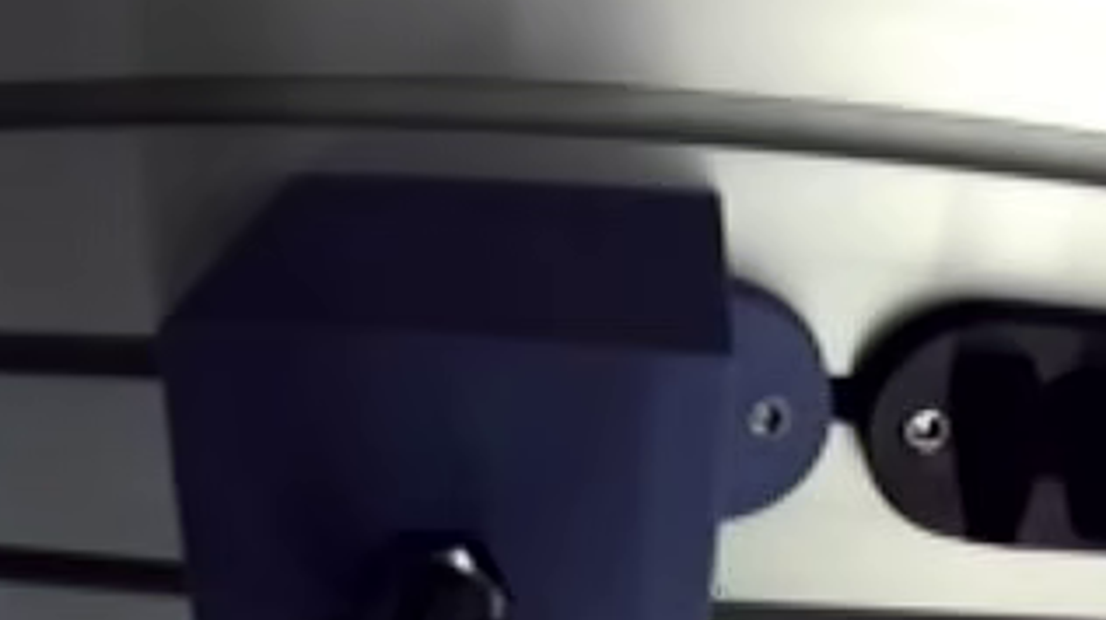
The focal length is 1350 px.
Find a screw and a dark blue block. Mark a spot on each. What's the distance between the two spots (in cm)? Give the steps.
Screw: at (929, 425), depth ≈ 23.7 cm
Dark blue block: at (446, 345), depth ≈ 16.5 cm
Gap across the image ≈ 7.5 cm
Depth gap = 23.7 - 16.5 = 7.2 cm
Straight-line distance = sqrt(gap across the image^2 + depth gap^2) = sqrt(7.5^2 + 7.2^2) = 10.4 cm
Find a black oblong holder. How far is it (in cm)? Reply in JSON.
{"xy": [1090, 429], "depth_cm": 21.5}
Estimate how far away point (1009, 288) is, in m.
0.233
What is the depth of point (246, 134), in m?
0.220
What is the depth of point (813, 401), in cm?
23.5
